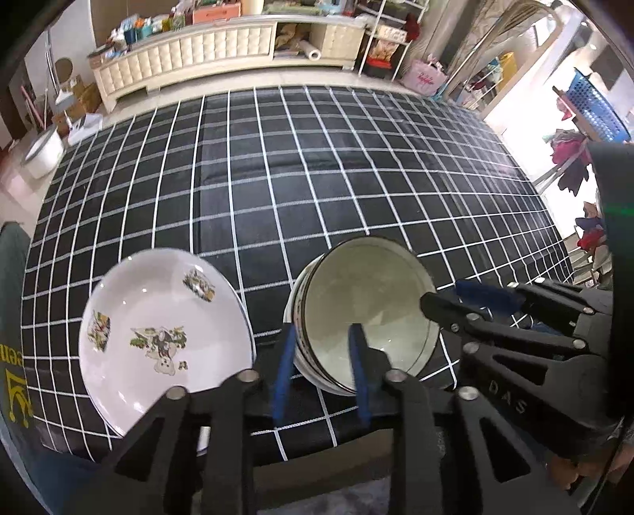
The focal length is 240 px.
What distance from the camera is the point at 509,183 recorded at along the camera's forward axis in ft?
1.383

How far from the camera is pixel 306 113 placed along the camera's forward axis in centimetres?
36.2

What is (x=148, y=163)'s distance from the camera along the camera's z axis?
27.2 cm

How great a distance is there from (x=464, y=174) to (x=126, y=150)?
61.1 cm

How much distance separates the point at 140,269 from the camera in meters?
0.182

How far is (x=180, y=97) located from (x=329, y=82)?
91.3 centimetres

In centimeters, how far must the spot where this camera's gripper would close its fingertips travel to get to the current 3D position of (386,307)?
6.9

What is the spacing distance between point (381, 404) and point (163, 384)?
196mm

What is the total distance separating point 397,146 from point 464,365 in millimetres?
387

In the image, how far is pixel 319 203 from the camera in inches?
11.42

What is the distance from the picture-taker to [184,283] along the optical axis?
0.198 meters

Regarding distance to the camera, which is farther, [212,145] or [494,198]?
[494,198]

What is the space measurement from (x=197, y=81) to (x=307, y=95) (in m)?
1.294

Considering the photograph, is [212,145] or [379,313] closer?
[379,313]

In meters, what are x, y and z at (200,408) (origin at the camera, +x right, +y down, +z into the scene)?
(-0.039, 0.047, 0.062)

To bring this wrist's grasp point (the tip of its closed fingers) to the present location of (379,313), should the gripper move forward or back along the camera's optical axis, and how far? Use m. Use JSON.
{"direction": "forward", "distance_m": 0.047}

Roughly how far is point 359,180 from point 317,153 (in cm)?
7.4

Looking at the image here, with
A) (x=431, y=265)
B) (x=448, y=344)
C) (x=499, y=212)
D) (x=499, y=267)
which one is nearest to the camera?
(x=448, y=344)

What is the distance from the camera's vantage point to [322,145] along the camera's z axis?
0.333 m

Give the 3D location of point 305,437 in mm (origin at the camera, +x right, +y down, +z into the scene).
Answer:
(-14, 162, 187)

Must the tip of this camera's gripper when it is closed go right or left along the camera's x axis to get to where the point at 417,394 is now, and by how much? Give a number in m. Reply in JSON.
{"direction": "right", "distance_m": 0.031}

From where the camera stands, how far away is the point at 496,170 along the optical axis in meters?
0.425

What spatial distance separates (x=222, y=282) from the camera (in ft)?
0.607

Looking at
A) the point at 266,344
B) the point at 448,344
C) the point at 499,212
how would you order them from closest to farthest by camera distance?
the point at 266,344
the point at 448,344
the point at 499,212

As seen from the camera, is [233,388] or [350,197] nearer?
[233,388]

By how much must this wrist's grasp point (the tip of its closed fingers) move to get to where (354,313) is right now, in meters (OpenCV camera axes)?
(0.025, 0.000, 0.042)

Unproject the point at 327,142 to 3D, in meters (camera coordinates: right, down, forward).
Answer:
(0.011, -0.189, 0.338)
